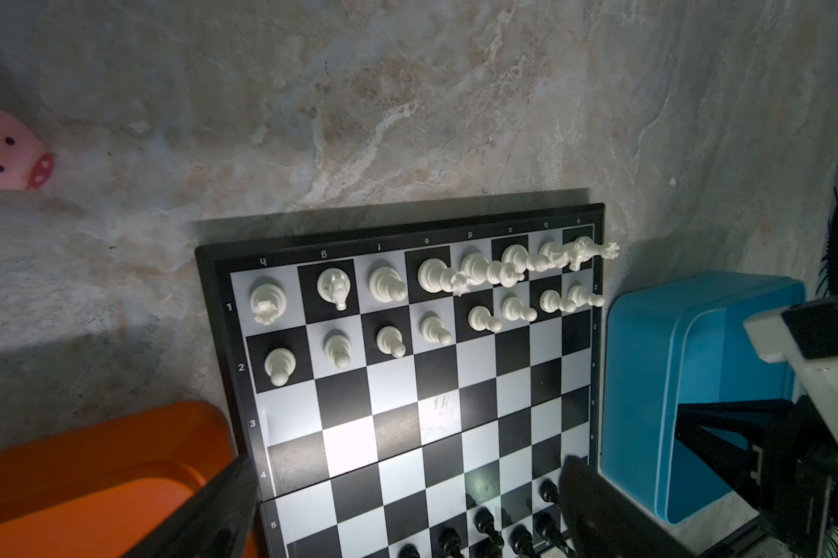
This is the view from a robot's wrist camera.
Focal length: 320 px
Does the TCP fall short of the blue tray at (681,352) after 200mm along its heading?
no
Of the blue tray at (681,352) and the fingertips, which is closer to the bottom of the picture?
the fingertips
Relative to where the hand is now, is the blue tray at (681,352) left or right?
right
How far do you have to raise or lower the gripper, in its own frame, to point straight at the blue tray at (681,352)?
down by 59mm
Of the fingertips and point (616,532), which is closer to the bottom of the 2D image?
point (616,532)
